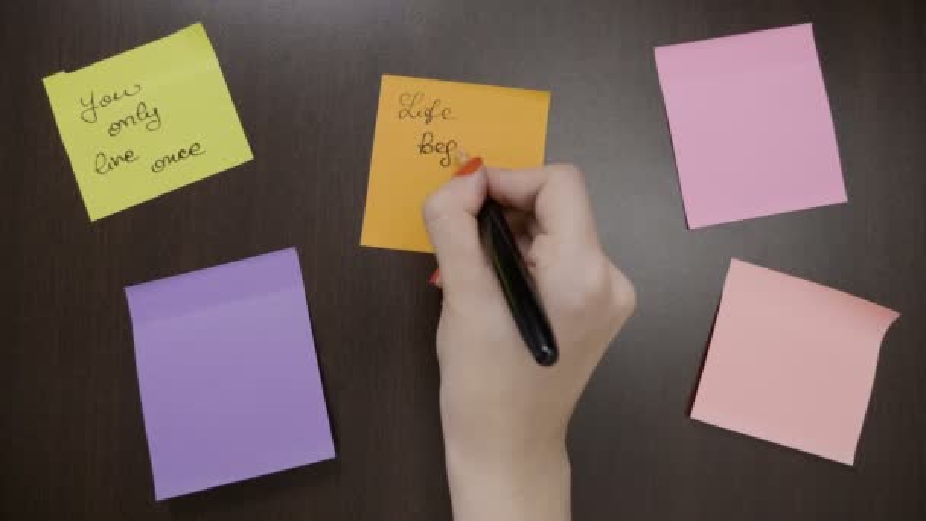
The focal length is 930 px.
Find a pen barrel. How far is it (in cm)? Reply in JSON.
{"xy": [517, 284], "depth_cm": 34.2}
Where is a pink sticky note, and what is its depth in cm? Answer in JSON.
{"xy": [750, 125], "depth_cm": 42.0}
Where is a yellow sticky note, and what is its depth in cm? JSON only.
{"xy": [146, 121], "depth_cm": 41.7}
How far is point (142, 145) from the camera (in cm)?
41.7
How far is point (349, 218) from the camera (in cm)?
41.6
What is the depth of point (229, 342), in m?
0.41
